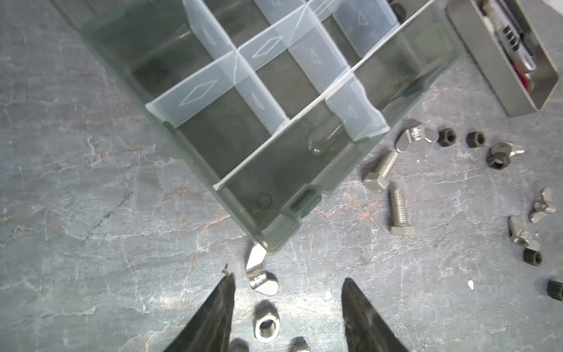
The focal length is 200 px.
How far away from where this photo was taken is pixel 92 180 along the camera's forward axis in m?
0.17

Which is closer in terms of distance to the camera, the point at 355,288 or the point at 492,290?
the point at 355,288

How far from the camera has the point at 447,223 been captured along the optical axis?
0.27 metres

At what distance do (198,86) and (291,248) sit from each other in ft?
0.54

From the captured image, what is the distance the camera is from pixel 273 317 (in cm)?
18.8

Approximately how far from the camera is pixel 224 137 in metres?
0.19

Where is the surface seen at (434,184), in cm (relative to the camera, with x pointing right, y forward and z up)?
(19.8, 26.6, -1.4)

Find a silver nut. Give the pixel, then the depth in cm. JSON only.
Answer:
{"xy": [267, 326], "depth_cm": 19.5}

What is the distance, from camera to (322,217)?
8.64 inches

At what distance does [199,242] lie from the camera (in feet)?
0.61

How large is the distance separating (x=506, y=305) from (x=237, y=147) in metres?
0.44

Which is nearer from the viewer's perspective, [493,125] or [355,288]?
[355,288]

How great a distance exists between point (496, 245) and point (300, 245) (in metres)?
0.31

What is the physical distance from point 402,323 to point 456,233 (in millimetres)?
136

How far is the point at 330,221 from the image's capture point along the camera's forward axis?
22.2 centimetres

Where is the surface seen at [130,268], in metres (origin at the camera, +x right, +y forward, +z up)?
(-0.136, 0.169, -0.076)

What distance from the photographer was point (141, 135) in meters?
0.18

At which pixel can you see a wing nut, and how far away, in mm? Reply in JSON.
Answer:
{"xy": [258, 274], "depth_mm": 183}

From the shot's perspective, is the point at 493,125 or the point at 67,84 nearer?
the point at 67,84
